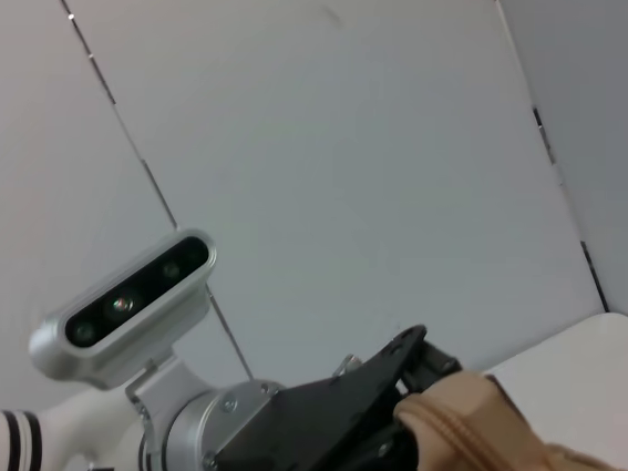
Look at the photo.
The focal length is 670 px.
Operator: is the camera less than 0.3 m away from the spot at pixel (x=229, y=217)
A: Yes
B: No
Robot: B
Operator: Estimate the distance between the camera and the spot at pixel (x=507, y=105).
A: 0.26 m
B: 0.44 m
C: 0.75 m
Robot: C
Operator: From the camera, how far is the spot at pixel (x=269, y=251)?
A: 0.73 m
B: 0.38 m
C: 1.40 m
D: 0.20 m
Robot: A
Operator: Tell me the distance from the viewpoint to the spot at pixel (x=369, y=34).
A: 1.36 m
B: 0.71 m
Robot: B
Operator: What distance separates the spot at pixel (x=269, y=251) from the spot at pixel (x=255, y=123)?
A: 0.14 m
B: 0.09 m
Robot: A
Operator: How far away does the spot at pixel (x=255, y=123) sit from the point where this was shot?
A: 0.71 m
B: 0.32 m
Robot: A
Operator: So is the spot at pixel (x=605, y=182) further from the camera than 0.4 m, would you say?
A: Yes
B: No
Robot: A
